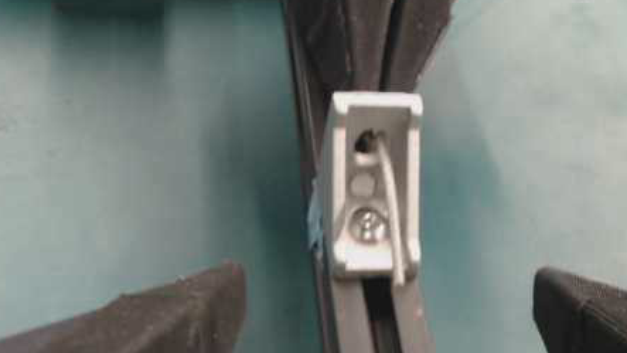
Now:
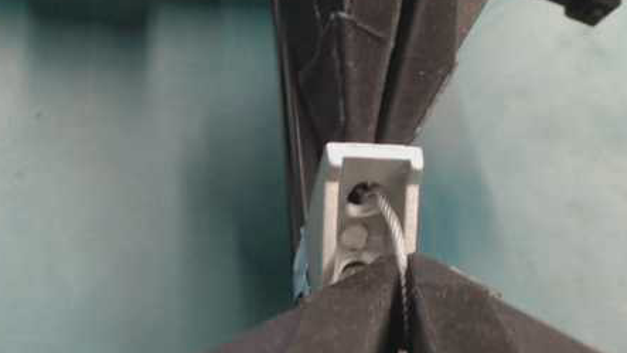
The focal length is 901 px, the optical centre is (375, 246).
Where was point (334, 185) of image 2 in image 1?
[341, 131]
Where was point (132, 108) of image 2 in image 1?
[153, 92]
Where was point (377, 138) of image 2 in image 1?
[380, 87]
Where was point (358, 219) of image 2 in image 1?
[366, 167]
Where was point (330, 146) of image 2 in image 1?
[336, 95]
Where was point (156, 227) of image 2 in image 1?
[180, 197]
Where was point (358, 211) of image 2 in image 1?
[365, 160]
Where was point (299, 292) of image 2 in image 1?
[313, 242]
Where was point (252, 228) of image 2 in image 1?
[270, 196]
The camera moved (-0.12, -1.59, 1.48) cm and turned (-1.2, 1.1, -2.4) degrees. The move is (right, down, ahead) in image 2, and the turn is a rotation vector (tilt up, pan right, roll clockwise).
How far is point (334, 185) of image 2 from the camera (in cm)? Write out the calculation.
Match in image 1: (341, 131)
Lens distortion: small
With the camera's turn undone = (341, 131) rotated by (1.2, -1.1, 2.4) degrees = (329, 110)
Shift in y = 110 - 185 = -75 px
Pixels from centre = 110 - 246 = -136 px
Depth = (focal length * move down - pixels from centre * move ahead) / shift = (901 * (-1.59) - (-136) * 1.48) / (-75) = (-1432.59 - (-201.28)) / (-75) = -1231.31 / (-75) = 16.4 cm
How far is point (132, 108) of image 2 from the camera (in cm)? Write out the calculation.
Match in image 1: (153, 92)
Lens distortion: small
With the camera's turn undone = (153, 92) rotated by (1.2, -1.1, 2.4) degrees = (141, 62)
Shift in y = 62 - 108 = -46 px
Pixels from centre = 62 - 246 = -184 px
Depth = (focal length * move down - pixels from centre * move ahead) / shift = (901 * (-1.59) - (-184) * 1.48) / (-46) = (-1432.59 - (-272.32)) / (-46) = -1160.27 / (-46) = 25.2 cm
